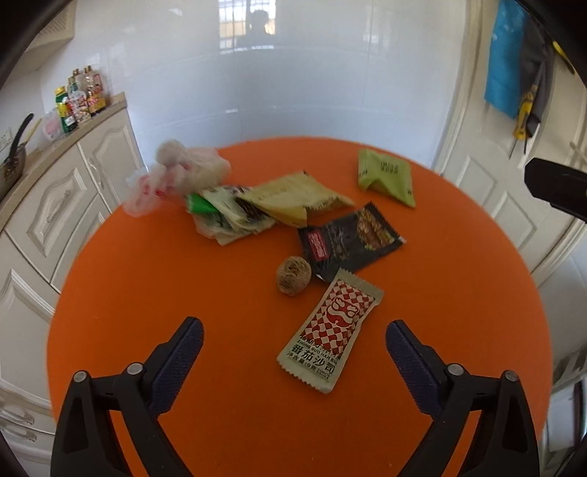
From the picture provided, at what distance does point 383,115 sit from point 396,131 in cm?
14.1

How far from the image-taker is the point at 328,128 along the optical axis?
3.559 feet

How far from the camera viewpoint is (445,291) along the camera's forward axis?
0.764ft

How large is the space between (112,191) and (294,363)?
93.8 centimetres

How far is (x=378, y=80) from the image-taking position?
87.8 centimetres

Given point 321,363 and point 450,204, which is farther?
point 450,204

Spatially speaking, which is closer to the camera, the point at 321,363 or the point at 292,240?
the point at 321,363

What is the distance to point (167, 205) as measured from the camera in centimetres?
31.7

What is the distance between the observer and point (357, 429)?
0.150 metres

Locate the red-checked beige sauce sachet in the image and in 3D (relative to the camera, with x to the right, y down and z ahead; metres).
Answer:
(332, 328), at (0.037, 0.073, 0.203)

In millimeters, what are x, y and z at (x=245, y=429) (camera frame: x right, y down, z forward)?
(-40, 153, 149)

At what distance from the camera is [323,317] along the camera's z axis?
0.210 metres

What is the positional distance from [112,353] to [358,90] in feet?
4.244

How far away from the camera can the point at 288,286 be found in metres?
0.229

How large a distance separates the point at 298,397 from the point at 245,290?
4.70 inches

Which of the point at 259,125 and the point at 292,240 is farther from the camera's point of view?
the point at 259,125

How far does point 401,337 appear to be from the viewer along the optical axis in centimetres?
9.3

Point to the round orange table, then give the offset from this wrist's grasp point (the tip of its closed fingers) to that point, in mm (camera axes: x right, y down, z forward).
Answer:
[147, 279], offset (-175, 1, 107)

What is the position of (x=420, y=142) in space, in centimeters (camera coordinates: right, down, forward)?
(80.9, -68.0, 118.4)
